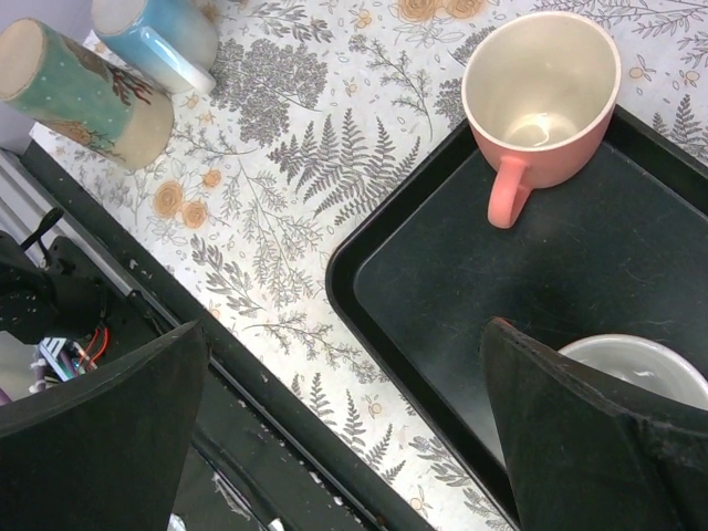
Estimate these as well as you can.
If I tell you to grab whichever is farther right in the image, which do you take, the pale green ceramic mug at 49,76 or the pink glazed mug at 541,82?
the pink glazed mug
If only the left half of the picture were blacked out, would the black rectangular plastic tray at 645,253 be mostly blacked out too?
no
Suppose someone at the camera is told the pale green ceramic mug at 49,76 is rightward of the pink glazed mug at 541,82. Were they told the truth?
no
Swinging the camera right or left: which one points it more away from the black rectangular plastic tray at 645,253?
left
